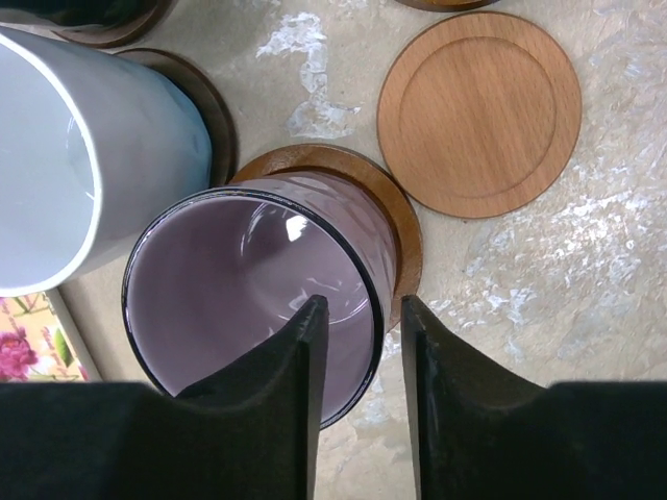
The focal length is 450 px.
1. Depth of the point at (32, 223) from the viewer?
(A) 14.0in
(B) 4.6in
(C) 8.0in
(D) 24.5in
C
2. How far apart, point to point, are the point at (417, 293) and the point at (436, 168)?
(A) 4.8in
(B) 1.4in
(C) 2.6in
C
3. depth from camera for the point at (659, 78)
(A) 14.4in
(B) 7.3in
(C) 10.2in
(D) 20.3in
B
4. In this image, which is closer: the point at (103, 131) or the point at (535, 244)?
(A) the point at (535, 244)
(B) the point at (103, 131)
B
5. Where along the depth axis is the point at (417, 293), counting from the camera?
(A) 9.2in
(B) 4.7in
A
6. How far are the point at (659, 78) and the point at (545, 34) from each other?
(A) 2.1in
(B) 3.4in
A
